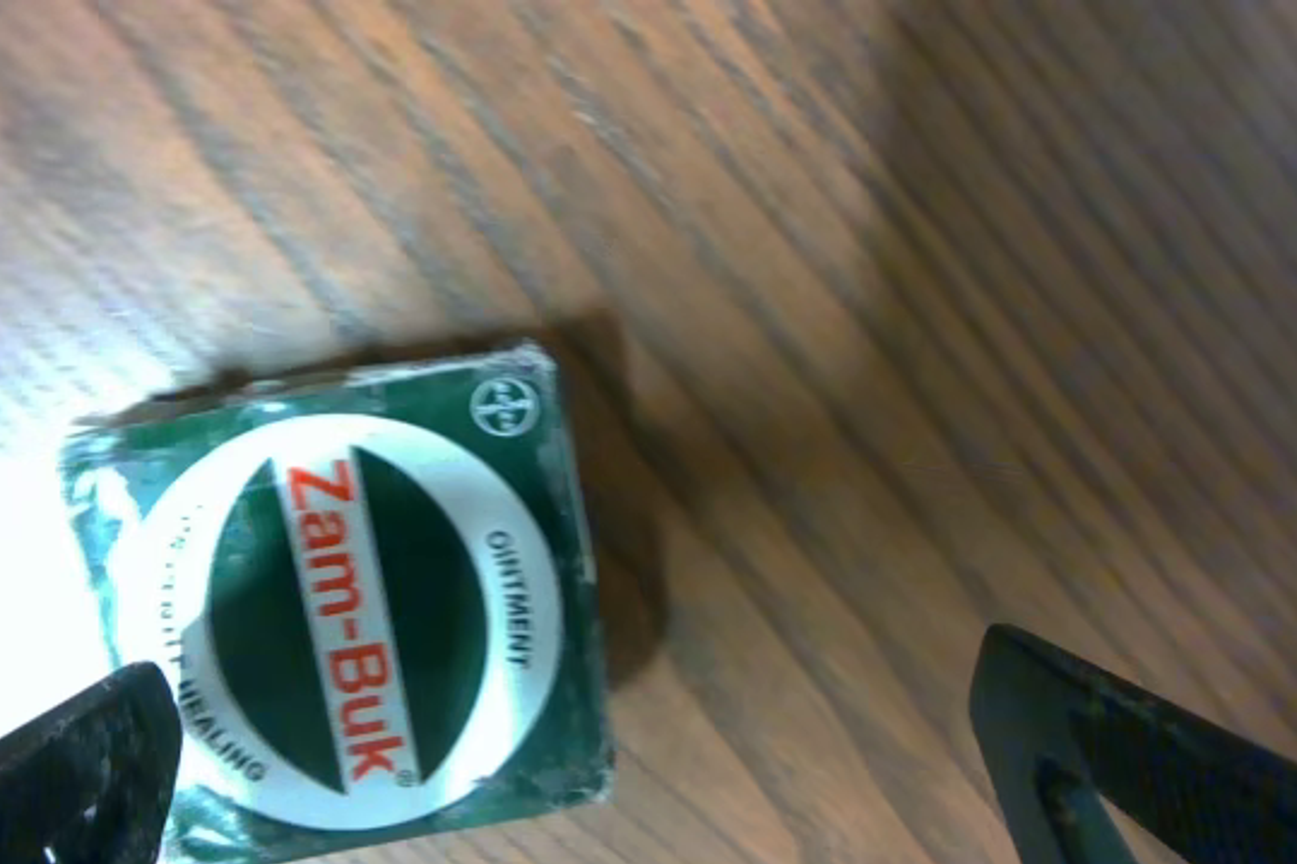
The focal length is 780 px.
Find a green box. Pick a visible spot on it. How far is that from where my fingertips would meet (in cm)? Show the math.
Where the fingertips would meet: pixel (551, 716), depth ~ 9.5 cm
Green box: pixel (333, 528), depth ~ 9.7 cm
Forward = object depth - fingertip depth = 9.7 - 9.5 = 0.2 cm
Right of the fingertips ~ -2.7 cm
Down from the fingertips ~ -2.3 cm
Total distance = sqrt(forward**2 + right**2 + down**2) = sqrt(0.2**2 + (-2.7)**2 + (-2.3)**2) = 3.6 cm
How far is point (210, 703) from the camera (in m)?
0.097
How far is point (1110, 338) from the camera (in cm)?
12.7
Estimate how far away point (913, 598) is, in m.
0.132
